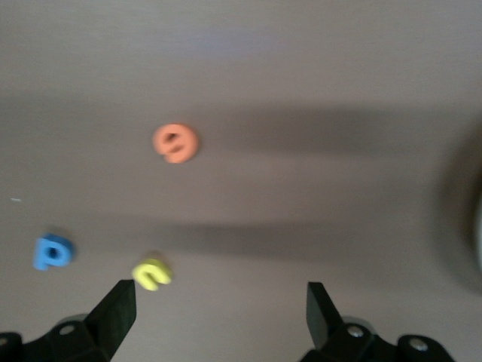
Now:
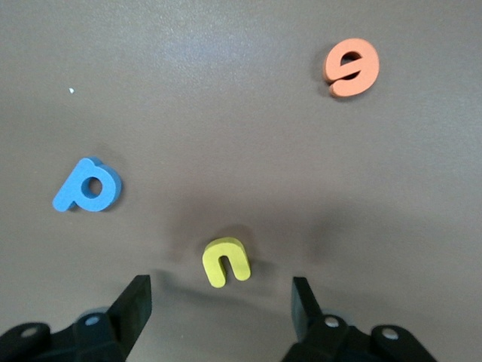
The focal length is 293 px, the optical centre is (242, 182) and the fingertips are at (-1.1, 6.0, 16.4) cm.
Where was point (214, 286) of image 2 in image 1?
[152, 290]
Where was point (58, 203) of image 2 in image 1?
[37, 266]
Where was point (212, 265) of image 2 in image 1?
[143, 279]
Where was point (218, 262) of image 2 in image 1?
[147, 276]
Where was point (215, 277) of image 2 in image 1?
[150, 285]
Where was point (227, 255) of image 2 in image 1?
[149, 272]
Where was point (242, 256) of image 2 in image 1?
[159, 270]
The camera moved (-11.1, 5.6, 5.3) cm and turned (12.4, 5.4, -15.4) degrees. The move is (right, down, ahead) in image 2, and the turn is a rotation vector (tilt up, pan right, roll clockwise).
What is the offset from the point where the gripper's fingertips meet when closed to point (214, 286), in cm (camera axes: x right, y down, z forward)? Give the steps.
Match in image 1: (152, 290)
Lens distortion: small
Without the rotation = (152, 290) rotated by (-12.4, -5.4, 15.4) degrees = (71, 338)
Disparity in x = 71 - 214 = -143 px
Pixels from centre = 71 - 242 = -171 px
Depth = (focal length * move right - pixels from centre * move ahead) / disparity = (293 * (-11.1) - (-171) * 5.3) / (-143) = (-3252.3 - (-906.3)) / (-143) = -2346 / (-143) = 16.4 cm
Right of the camera = (x - centre x) * depth / focal length = (214 - 242) * 16.4 / 293 = -1.6 cm
Down from the camera = (y - centre y) * depth / focal length = (286 - 182) * 16.4 / 293 = 5.8 cm
From the fingertips = (right, down, depth) - fingertips = (-1.6, 5.8, 16.4) - (-1.1, 6.0, 16.4) = (-0.5, -0.2, 0.0) cm
If I closed now, would that point be between the fingertips? yes
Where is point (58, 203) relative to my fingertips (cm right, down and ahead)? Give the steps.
Match in image 1: (37, 266)
Lens distortion: small
Without the rotation = (37, 266) rotated by (-12.4, -5.4, 15.4) degrees = (-51, 276)
Disparity in x = -51 - 58 = -109 px
Pixels from centre = -51 - 242 = -293 px
Depth = (focal length * move right - pixels from centre * move ahead) / disparity = (293 * (-11.1) - (-293) * 5.3) / (-109) = (-3252.3 - (-1552.9)) / (-109) = -1699.4 / (-109) = 15.6 cm
Right of the camera ≈ -10.0 cm
Down from the camera ≈ 1.1 cm
From the fingertips = (right, down, depth) - fingertips = (-10.0, 1.1, 15.6) - (-1.1, 6.0, 16.4) = (-8.9, -4.9, -0.8) cm
If I closed now, would that point be between the fingertips? no
